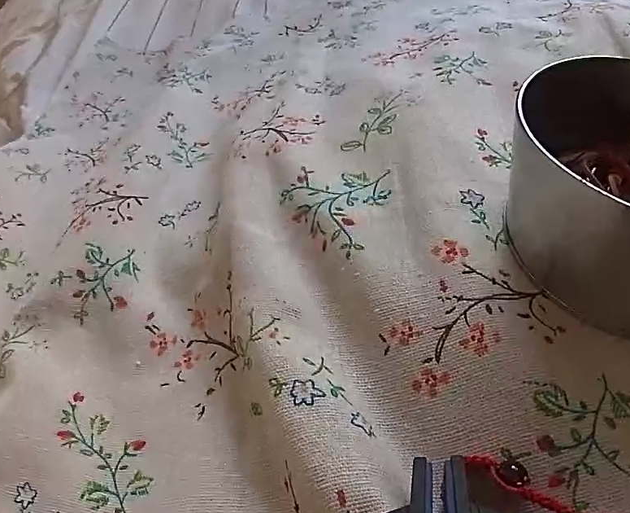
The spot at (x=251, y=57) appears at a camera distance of 385 mm.
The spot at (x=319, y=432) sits 122 mm from the camera.
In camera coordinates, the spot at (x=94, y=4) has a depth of 531 mm.
